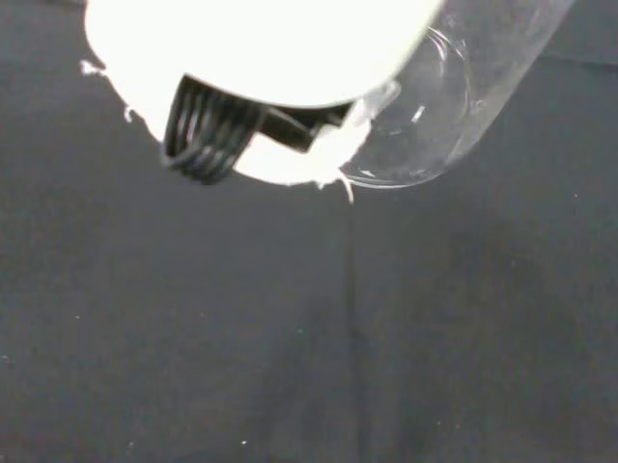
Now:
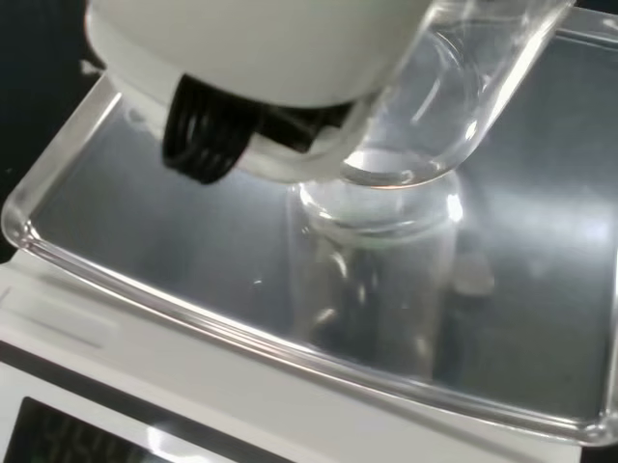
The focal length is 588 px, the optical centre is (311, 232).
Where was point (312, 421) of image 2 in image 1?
out of view
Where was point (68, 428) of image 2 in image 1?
out of view
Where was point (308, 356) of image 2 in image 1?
out of view
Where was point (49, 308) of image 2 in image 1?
out of view
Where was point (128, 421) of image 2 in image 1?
out of view
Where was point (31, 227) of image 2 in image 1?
out of view
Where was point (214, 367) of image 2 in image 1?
out of view
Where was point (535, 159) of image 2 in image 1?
out of view
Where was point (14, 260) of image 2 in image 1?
out of view
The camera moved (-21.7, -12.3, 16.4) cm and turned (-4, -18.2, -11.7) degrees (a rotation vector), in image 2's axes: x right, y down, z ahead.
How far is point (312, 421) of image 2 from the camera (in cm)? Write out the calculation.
Match in image 1: out of view, so can't triangulate
Depth by eye ≈ 16.7 cm
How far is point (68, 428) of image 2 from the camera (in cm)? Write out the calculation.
Match in image 1: out of view, so can't triangulate
Depth by eye ≈ 17.2 cm
